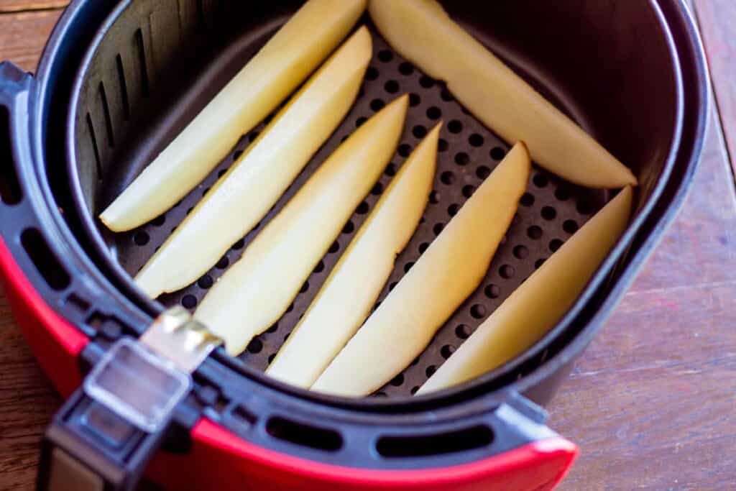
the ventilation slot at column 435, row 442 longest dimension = 0.03 m
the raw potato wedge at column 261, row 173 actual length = 0.11 m
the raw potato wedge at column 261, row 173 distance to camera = 0.46 m
